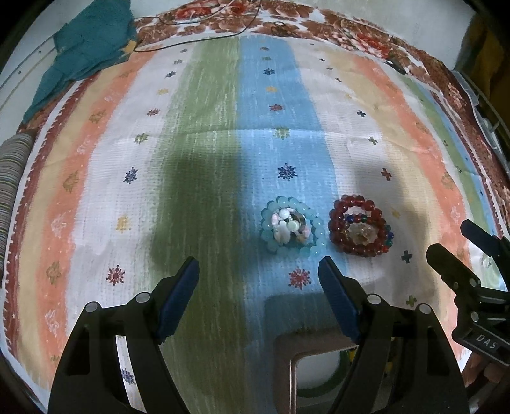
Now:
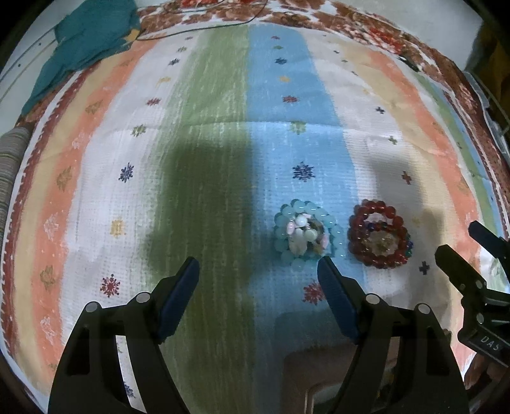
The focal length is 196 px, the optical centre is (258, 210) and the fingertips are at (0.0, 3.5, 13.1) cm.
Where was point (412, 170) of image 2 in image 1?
[393, 167]
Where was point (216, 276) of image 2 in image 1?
[211, 261]
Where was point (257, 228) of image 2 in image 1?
[246, 221]
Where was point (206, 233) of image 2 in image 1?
[202, 225]
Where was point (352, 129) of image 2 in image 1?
[333, 132]
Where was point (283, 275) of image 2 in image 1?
[270, 262]
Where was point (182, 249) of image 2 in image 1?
[181, 239]
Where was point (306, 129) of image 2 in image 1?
[289, 134]
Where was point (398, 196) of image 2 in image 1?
[377, 190]
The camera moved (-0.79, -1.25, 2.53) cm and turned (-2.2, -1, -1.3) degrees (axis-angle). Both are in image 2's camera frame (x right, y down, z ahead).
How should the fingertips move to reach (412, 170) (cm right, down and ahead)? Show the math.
Same point in image 1: (393, 167)
Lens distortion: too large to triangulate
Depth by eye ≈ 20.0 cm
Right of the camera ≈ 20.8 cm
Down from the camera ≈ -5.3 cm
Offset = (right, down, depth) − fingertips = (20.8, -5.3, 20.0) − (0.0, 3.5, 13.1) = (20.8, -8.8, 6.9) cm
Between the fingers? no
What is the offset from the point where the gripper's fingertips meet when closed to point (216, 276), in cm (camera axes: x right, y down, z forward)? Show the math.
Same point in image 1: (211, 261)
Lens distortion: small
Corrected for the turn = (211, 261) rotated by (2.2, 1, 1.3) degrees = (214, 252)
Parallax in y = 252 − 276 = -24 px
Pixels from centre = 252 − 210 = 42 px
Depth = (focal length × move down − pixels from centre × move ahead) / parallax = (196 × (-1.25) − 42 × 2.53) / (-24) = (-245 − 106.26) / (-24) = -351.26 / (-24) = 14.6 cm
Right of the camera ≈ -3.3 cm
Down from the camera ≈ 5.2 cm
Offset = (right, down, depth) − fingertips = (-3.3, 5.2, 14.6) − (0.0, 3.5, 13.1) = (-3.3, 1.7, 1.5) cm
Between the fingers? no
